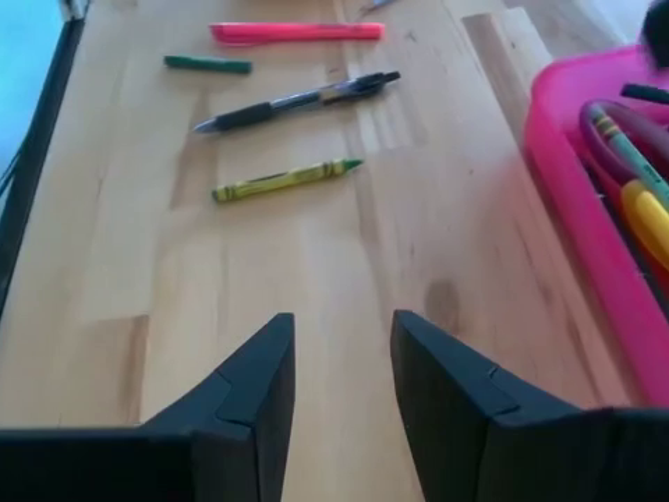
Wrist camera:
Query: Is it the yellow-green crayon at (289, 177) or point (626, 28) that's closer to the camera?
Result: The yellow-green crayon at (289, 177)
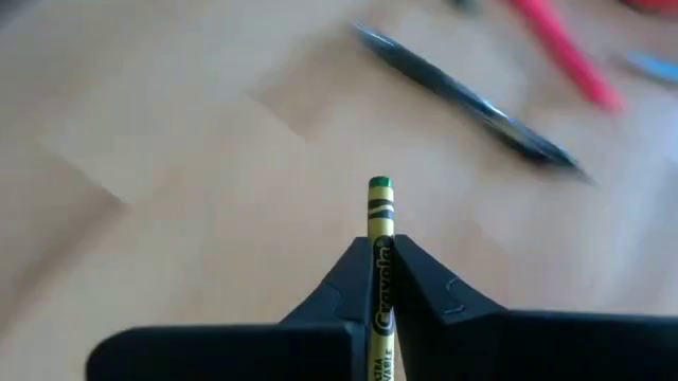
Query: Is it the slim green paper-wrapped crayon at (380, 229) or point (85, 180) that's closer to the camera?
Result: The slim green paper-wrapped crayon at (380, 229)
